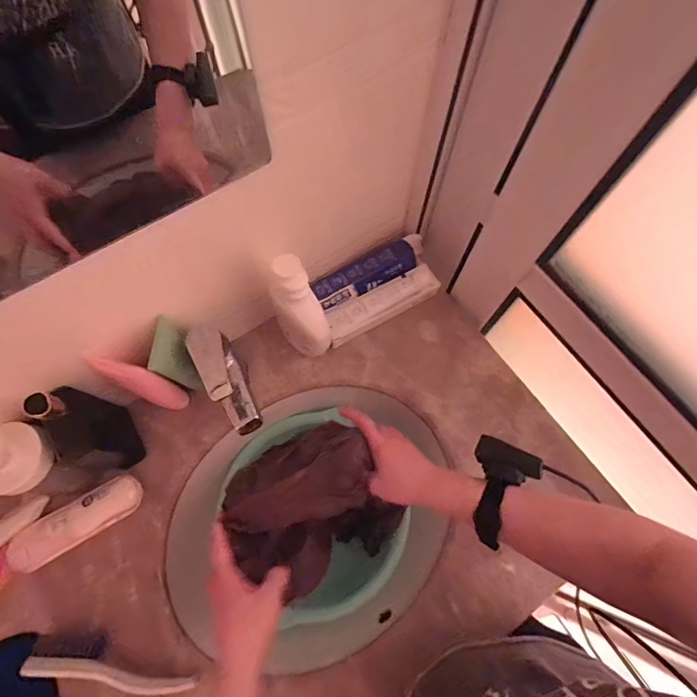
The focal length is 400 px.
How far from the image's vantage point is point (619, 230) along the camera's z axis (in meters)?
0.40

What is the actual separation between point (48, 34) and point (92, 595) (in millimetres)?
806

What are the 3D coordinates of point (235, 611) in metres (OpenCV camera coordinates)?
(-0.108, 0.251, 0.383)

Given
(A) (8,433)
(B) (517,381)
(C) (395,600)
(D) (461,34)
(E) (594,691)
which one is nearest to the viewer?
(E) (594,691)

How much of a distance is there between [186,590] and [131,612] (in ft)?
0.30

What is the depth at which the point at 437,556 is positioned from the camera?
543 millimetres

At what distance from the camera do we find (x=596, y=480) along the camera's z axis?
1.895 feet

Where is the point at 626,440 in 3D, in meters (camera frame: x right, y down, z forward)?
(0.357, 0.118, 0.515)

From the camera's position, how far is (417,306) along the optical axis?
0.67 meters

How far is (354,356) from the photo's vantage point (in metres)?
0.64

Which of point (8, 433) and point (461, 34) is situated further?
point (8, 433)

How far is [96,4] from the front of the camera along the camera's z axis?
2.187 feet

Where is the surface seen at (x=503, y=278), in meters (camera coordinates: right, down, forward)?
(0.215, -0.098, 0.558)

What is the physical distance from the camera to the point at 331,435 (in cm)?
48.9

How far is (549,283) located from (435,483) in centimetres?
27.6

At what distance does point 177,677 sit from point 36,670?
0.16m

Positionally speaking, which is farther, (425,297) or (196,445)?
(425,297)

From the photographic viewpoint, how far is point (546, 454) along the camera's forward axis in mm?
590

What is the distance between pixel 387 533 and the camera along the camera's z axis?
0.58 meters

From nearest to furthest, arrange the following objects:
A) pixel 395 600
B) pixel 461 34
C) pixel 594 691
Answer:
1. pixel 594 691
2. pixel 461 34
3. pixel 395 600

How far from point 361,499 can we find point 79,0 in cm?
84.0

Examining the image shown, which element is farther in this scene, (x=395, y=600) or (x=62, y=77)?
(x=62, y=77)

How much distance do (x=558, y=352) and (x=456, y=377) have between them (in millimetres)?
147
